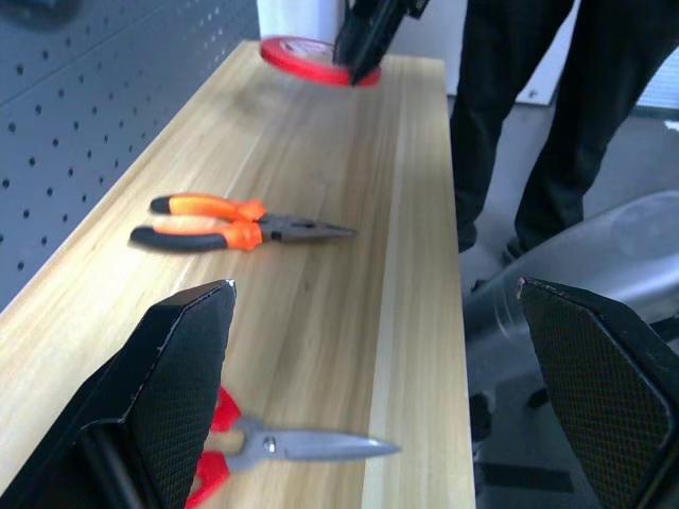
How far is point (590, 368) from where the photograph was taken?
75mm

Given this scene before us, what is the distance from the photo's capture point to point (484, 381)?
1.444 feet

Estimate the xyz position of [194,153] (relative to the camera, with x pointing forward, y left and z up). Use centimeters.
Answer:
(39.9, 13.8, 9.9)

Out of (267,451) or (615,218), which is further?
(615,218)

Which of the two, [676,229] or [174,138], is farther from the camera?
[174,138]

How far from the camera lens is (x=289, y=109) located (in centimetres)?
46.2

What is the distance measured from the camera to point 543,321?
93mm

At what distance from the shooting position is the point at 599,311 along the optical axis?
7.6 cm

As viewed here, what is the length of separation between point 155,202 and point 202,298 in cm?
28.2

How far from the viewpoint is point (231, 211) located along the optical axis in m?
0.323

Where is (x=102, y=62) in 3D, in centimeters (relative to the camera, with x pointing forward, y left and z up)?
(34.8, 19.9, 16.3)

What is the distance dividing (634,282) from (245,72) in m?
0.473

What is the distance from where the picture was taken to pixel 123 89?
1.253 ft

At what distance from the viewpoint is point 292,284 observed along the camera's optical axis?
29.1 cm

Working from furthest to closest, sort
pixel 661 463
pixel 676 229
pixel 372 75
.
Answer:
pixel 372 75 > pixel 676 229 > pixel 661 463

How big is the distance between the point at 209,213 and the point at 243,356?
13.0cm

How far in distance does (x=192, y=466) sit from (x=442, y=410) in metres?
0.186

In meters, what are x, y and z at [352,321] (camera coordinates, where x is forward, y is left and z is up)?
(0.272, -0.009, -0.043)

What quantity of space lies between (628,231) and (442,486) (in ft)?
0.794

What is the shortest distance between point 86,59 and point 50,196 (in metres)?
0.115

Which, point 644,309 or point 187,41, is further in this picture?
point 187,41

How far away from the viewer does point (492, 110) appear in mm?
863

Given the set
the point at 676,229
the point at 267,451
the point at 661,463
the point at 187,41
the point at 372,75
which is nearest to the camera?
the point at 661,463
